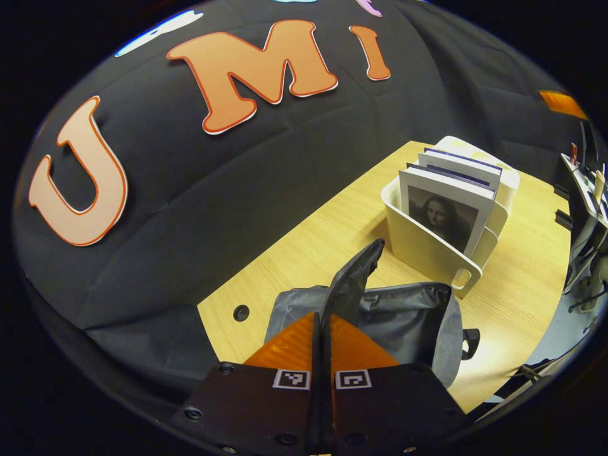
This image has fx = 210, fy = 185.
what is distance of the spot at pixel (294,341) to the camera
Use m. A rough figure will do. 0.10 meters
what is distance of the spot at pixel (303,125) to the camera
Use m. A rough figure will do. 0.45 meters
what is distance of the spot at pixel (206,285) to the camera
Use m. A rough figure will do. 0.53 meters
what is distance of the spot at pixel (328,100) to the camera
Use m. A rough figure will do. 0.45 meters
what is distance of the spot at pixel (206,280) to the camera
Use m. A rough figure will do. 0.53 meters
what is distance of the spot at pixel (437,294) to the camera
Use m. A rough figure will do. 0.29 meters
